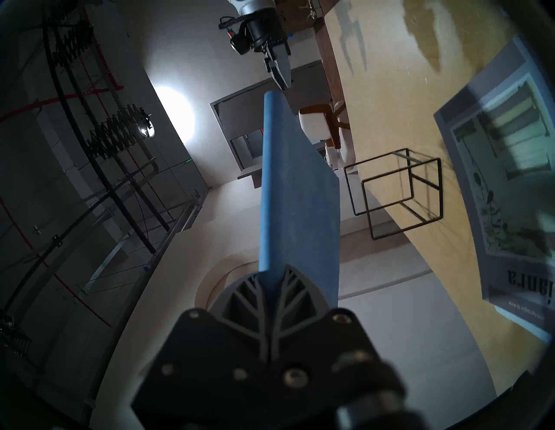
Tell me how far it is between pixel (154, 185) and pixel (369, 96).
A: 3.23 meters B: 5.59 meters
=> B
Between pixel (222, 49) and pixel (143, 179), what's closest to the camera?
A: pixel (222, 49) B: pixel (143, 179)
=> A
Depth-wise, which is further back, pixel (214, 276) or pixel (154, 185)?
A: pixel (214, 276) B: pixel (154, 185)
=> B
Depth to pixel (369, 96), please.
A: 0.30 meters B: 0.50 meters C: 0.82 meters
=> B
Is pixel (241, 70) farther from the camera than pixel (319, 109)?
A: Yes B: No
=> A
